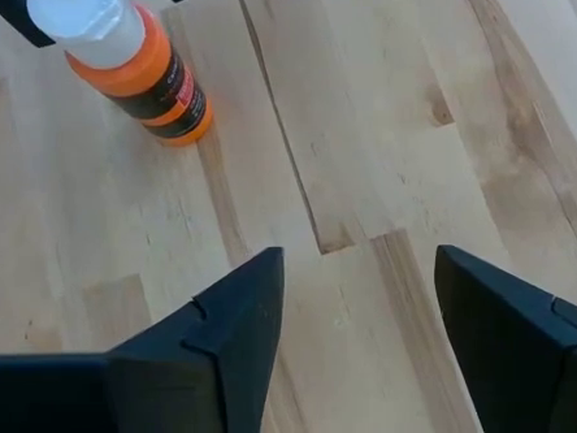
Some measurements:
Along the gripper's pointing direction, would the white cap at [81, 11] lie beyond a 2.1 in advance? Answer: No
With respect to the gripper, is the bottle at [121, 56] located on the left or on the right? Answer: left
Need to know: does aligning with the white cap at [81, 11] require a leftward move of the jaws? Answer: Yes
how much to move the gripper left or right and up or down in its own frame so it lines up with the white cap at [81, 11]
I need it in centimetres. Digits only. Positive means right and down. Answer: [-8.3, -6.3]
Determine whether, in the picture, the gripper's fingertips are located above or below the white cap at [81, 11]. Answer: Below
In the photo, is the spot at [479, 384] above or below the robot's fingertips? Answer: Below
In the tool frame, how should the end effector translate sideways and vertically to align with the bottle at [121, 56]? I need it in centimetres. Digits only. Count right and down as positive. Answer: [-7.8, -5.0]
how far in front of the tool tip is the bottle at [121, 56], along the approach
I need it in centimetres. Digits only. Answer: 4.8
